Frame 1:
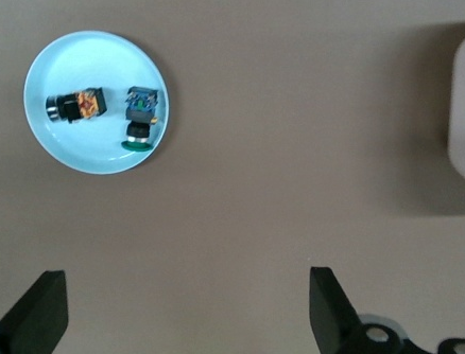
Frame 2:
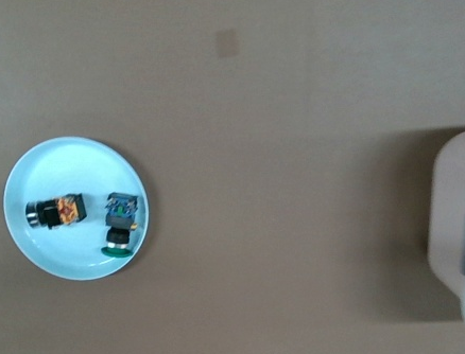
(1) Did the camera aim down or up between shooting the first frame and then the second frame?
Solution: Up.
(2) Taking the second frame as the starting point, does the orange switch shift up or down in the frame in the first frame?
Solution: Up.
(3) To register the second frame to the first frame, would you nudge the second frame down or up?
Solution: Up.
